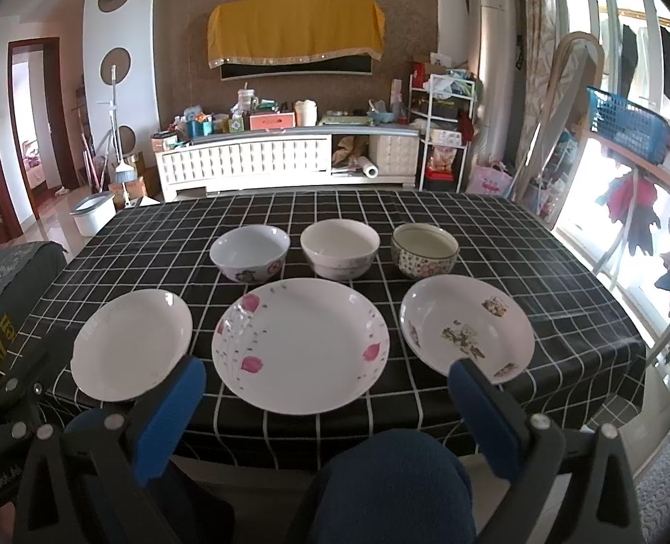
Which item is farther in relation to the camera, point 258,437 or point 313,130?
point 313,130

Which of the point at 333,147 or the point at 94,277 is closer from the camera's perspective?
the point at 94,277

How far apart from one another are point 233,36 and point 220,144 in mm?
779

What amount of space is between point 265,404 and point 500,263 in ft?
1.482

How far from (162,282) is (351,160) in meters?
1.749

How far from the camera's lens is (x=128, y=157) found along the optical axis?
1.508m

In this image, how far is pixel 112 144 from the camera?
162.2 centimetres

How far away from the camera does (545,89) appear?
126.9 centimetres

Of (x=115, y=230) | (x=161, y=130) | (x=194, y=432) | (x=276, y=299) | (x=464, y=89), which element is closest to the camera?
(x=194, y=432)

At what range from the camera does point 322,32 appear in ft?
4.637

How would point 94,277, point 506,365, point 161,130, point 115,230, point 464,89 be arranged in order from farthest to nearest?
1. point 161,130
2. point 464,89
3. point 115,230
4. point 94,277
5. point 506,365

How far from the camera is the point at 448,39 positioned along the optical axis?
1492 mm

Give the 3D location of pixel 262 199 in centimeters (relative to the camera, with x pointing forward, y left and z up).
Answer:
(65.6, 17.1, 17.1)

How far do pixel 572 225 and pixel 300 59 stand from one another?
2.061 m

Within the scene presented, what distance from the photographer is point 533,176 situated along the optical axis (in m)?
1.722

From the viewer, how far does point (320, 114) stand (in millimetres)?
1782

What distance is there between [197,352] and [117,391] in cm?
11.1

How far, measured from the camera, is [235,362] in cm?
28.3

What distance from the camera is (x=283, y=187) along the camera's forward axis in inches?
71.50

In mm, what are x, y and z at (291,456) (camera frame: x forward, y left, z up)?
(253, 44, -188)

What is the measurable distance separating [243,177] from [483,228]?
5.084ft

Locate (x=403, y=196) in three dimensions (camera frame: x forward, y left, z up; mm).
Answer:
(688, -168, 187)

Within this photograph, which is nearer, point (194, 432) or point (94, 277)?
point (194, 432)
